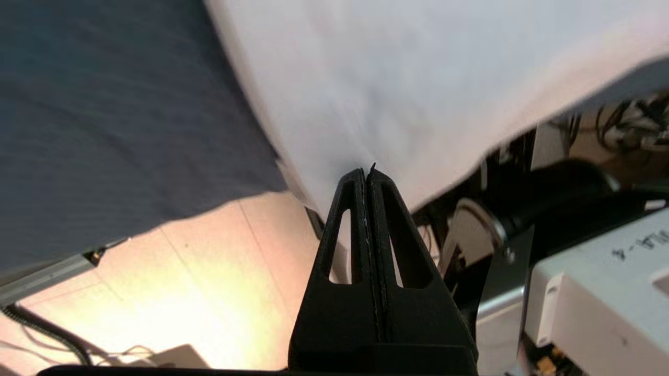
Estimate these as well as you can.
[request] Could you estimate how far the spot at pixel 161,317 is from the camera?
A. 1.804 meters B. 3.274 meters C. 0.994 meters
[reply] C. 0.994 meters
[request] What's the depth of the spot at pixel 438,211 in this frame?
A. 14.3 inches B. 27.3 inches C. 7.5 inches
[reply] B. 27.3 inches
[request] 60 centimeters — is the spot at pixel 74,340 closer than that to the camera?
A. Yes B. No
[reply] B. No
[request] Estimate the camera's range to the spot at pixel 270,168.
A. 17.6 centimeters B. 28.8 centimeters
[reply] A. 17.6 centimeters
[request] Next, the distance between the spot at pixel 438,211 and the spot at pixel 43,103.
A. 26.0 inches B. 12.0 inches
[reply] A. 26.0 inches
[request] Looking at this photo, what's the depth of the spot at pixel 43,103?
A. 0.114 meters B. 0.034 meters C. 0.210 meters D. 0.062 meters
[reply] A. 0.114 meters
